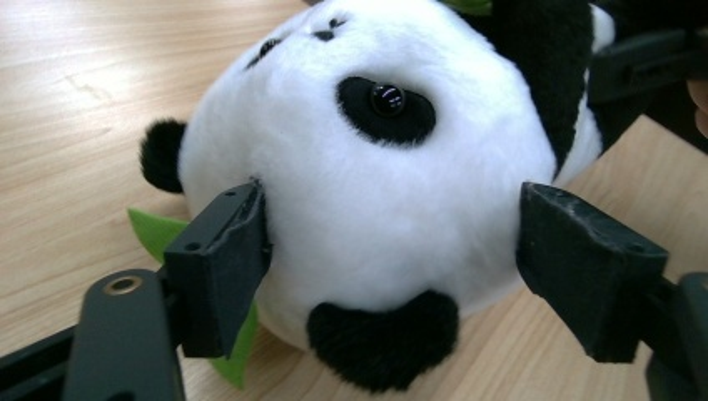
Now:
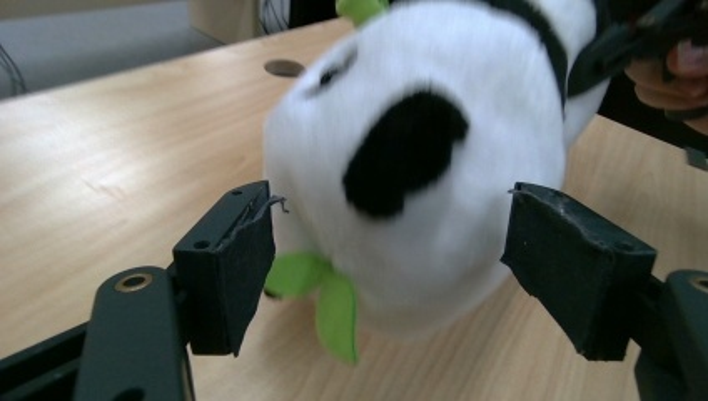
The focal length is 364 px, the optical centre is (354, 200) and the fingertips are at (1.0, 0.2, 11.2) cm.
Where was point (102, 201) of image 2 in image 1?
[83, 101]
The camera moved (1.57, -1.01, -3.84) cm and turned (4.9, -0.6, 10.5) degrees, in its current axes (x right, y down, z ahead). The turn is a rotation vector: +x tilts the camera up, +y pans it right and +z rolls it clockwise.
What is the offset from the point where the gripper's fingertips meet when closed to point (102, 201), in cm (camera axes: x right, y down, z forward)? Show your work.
Match in image 1: (83, 101)
Lens distortion: small
Without the rotation = (83, 101) rotated by (-4.9, 0.6, -10.5) degrees = (82, 183)
Parallax in x = 82 - 102 = -20 px
Pixels from centre = 82 - 354 = -272 px
Depth = (focal length × move right - pixels from centre × move ahead) / parallax = (364 × 1.57 - (-272) × (-3.84)) / (-20) = (571.48 - 1044.48) / (-20) = -473 / (-20) = 23.6 cm
Right of the camera ≈ -16.5 cm
Down from the camera ≈ 0.0 cm
From the fingertips = (right, down, depth) - fingertips = (-16.5, 0.0, 23.6) - (1.0, 0.2, 11.2) = (-17.5, -0.2, 12.4) cm
Between the fingers? no
